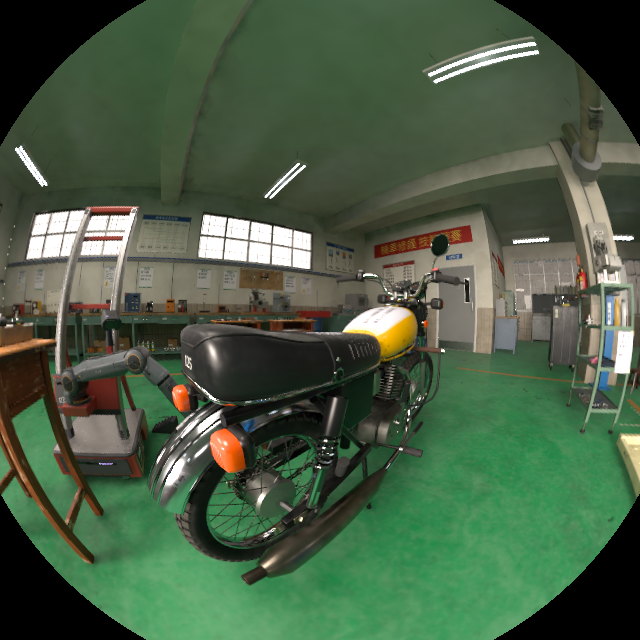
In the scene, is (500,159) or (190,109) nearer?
(190,109)

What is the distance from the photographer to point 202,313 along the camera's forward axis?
351.8 cm

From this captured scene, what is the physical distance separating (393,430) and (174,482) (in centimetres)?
85.5

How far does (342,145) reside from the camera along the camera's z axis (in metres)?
2.766

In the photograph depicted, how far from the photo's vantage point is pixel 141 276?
3.290 metres

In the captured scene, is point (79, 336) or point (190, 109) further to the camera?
point (79, 336)

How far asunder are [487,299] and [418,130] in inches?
148.21

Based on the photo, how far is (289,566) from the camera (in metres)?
0.250

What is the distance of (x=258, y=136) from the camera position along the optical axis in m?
2.466

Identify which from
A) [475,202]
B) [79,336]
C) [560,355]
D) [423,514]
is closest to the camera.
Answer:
[423,514]

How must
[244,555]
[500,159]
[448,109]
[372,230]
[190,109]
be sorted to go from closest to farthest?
[244,555], [190,109], [448,109], [500,159], [372,230]

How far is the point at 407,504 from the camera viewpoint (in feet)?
2.220

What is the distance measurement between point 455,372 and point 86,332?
6.635 m

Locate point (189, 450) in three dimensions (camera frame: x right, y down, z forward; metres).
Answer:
(-0.241, 0.241, 0.305)

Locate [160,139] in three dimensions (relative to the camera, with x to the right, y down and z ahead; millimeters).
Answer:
(-2512, -2842, 1939)

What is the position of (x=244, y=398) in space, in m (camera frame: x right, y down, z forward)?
(-0.121, 0.126, 0.323)

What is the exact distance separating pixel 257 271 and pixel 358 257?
3455mm

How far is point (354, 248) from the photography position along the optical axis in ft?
21.985

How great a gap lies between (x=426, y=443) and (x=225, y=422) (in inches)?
53.78

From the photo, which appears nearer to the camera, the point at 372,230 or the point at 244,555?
the point at 244,555

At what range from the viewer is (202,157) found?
271.9 centimetres

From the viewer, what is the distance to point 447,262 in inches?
186.44

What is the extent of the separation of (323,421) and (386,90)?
130.33 inches
